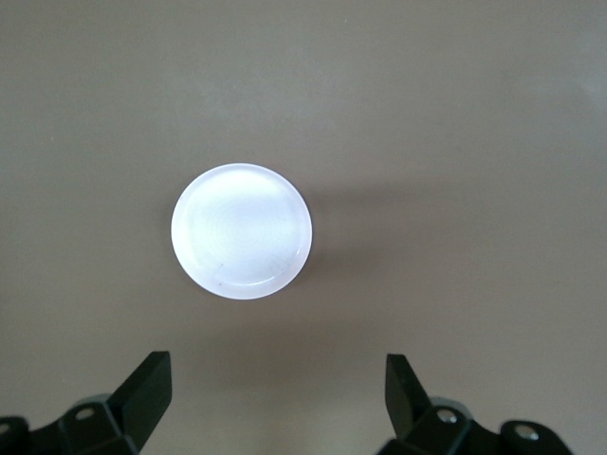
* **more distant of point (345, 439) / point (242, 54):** Point (345, 439).
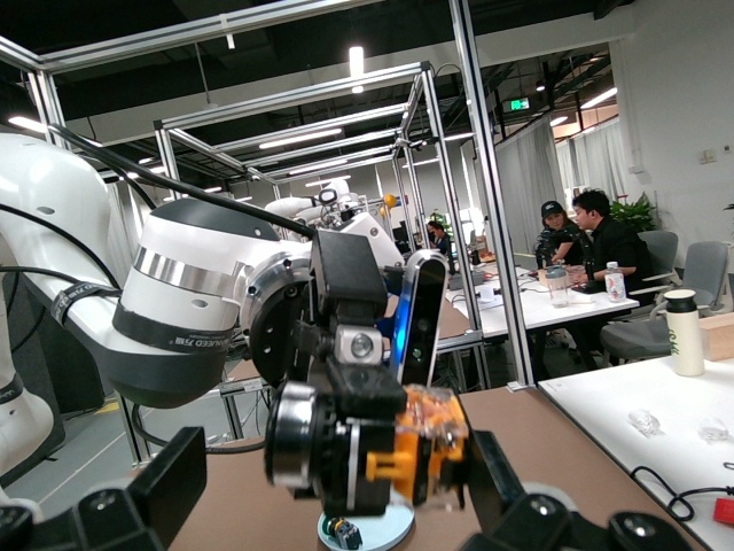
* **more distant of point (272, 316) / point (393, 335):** Point (272, 316).
